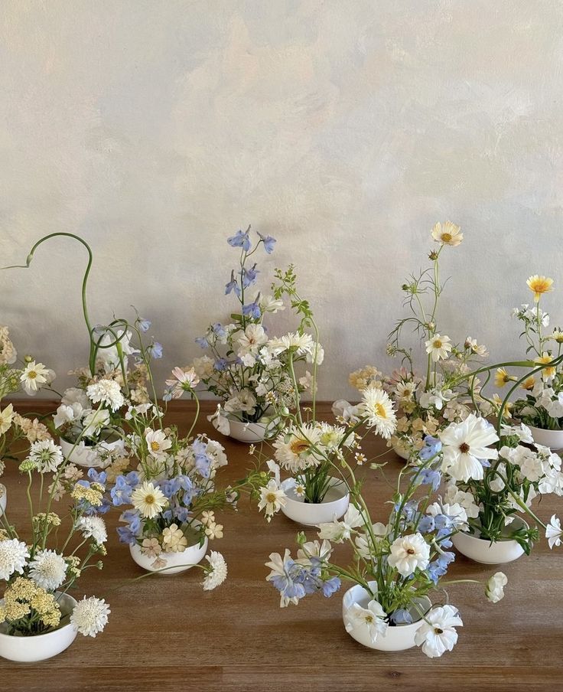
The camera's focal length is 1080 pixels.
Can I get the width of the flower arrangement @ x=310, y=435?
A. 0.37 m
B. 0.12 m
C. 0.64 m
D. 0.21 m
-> D
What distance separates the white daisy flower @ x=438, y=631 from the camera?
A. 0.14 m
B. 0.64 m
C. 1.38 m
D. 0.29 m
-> C
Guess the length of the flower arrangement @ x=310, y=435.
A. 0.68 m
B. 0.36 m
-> B
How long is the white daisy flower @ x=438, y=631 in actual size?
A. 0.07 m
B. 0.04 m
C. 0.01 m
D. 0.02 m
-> A
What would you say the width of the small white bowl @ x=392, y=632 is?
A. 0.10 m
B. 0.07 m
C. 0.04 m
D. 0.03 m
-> A
